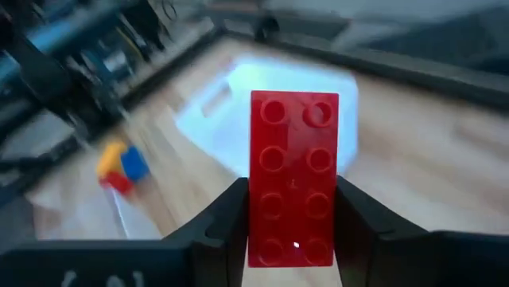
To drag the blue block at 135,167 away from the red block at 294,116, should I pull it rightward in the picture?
no
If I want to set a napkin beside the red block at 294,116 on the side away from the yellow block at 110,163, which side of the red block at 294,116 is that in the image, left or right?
right
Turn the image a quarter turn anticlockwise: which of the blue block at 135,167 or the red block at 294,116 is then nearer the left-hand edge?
the red block
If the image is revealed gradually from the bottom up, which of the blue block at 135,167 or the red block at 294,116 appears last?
the red block
